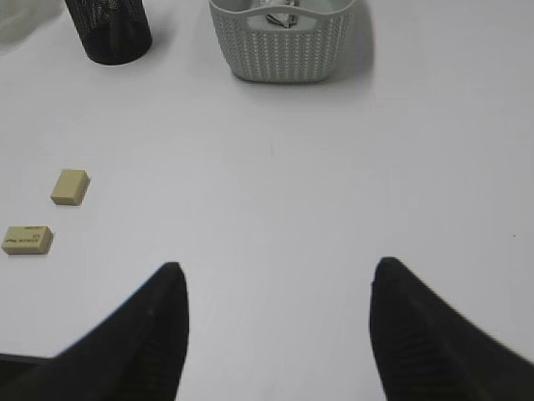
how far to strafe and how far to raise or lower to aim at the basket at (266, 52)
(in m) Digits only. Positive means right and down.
(-0.008, -0.010)

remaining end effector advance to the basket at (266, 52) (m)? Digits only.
0.388

